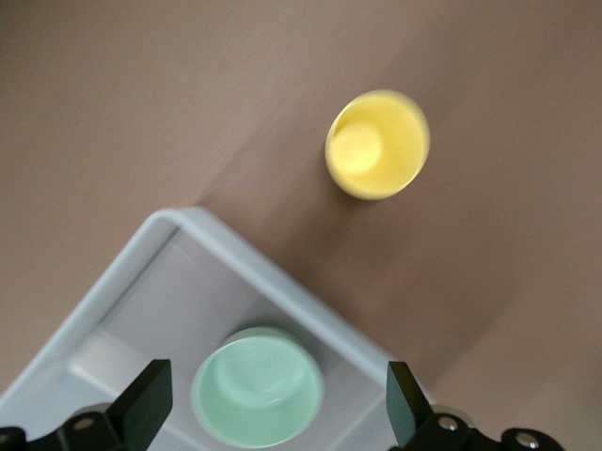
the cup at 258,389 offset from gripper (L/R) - Left by 40 mm
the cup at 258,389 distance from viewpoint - 394 mm
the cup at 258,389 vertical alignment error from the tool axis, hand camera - Down by 131 mm
